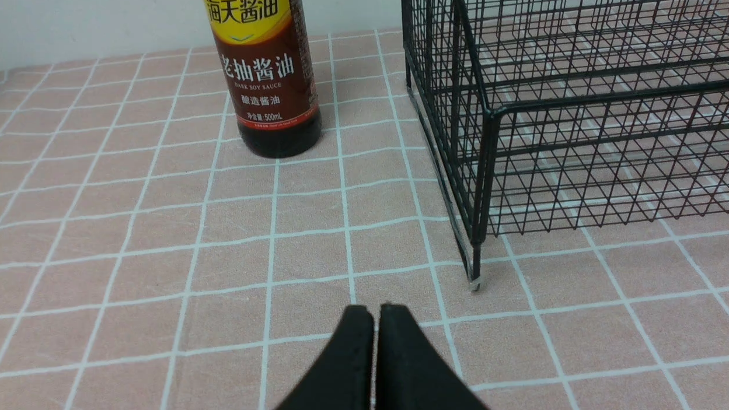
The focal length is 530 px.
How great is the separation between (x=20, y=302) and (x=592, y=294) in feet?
1.123

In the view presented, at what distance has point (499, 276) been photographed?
31.4 centimetres

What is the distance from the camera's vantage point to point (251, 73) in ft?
1.206

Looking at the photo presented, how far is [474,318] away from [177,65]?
415 millimetres

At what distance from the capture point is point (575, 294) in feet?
0.988

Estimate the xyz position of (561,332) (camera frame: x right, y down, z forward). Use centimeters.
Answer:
(10.6, 6.9, 28.4)

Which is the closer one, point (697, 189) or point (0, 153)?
point (697, 189)

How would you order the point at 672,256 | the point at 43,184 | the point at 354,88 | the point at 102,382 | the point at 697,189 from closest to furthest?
the point at 102,382 → the point at 672,256 → the point at 697,189 → the point at 43,184 → the point at 354,88

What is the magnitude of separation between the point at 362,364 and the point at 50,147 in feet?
1.502

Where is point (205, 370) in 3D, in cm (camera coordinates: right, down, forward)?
(-8.5, 8.9, 28.2)

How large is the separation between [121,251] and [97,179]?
92 mm

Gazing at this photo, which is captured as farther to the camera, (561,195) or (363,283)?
(561,195)

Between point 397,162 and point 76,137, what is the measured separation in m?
0.282

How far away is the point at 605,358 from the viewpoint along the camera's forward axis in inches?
10.67

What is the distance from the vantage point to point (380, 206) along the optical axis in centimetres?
36.8

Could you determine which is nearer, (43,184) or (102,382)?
(102,382)

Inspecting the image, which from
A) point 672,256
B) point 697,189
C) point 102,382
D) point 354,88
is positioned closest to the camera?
point 102,382

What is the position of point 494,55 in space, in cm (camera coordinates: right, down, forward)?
(12.3, -14.2, 50.5)

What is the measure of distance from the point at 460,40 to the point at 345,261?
5.81 inches

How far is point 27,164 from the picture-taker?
0.435 metres

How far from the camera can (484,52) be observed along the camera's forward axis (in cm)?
50.9

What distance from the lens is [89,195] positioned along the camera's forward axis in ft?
1.310

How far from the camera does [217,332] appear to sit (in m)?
0.300
